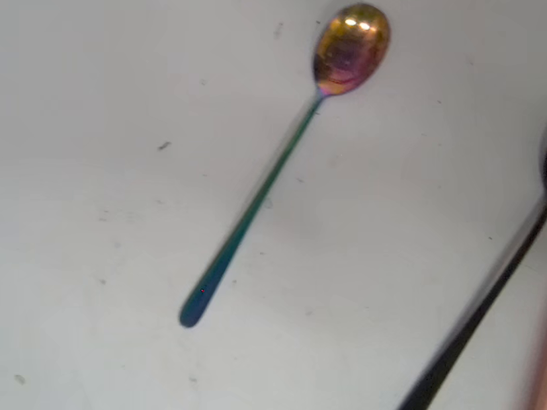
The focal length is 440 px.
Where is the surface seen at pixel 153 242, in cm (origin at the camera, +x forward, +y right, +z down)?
(25.1, -7.1, 2.0)

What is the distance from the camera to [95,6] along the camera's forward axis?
281 mm

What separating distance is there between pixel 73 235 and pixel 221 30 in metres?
0.155

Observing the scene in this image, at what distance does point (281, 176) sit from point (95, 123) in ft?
0.391

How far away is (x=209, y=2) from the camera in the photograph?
0.293 m

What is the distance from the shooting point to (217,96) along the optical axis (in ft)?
0.910

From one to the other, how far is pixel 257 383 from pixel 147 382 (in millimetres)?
59

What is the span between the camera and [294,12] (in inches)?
11.77

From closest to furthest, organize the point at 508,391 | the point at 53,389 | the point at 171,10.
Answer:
1. the point at 53,389
2. the point at 508,391
3. the point at 171,10

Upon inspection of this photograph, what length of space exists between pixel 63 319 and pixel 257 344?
0.108m

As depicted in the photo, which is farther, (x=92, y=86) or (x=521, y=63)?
(x=521, y=63)

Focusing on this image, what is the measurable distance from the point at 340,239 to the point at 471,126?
107mm

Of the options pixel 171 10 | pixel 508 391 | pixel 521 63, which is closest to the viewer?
pixel 508 391

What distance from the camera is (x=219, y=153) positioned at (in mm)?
269

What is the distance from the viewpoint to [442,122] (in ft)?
0.960

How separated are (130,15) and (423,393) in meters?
0.274

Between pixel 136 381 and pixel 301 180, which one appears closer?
pixel 136 381

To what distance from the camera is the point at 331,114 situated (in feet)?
0.933

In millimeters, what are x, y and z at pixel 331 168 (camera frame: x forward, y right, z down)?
(276, 32, -21)

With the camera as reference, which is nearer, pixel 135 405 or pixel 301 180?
pixel 135 405

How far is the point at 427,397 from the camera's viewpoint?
9.87 inches

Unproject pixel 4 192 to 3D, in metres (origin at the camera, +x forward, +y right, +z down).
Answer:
(0.245, -0.162, -0.007)

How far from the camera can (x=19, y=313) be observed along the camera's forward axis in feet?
0.759
